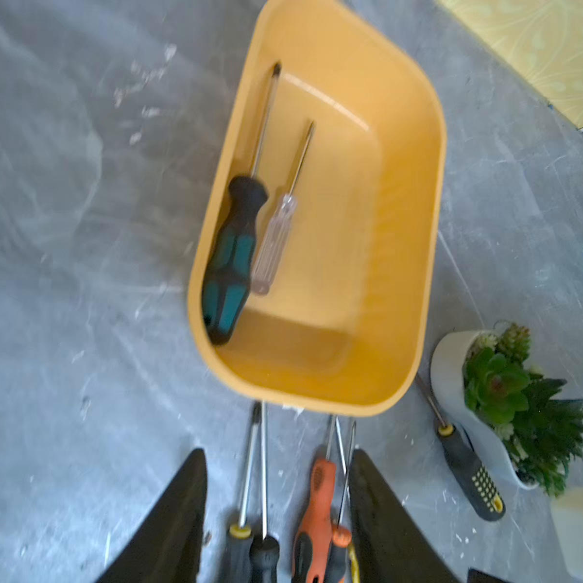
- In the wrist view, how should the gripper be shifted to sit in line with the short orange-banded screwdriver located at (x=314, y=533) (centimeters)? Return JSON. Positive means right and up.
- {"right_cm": 3.0, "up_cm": -16.7}
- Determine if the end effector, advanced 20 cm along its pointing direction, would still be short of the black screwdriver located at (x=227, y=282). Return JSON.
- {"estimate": false}
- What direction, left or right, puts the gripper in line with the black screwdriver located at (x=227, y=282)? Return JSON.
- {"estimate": "left"}
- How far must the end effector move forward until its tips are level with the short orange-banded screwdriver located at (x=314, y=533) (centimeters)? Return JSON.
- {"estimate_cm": 7.0}
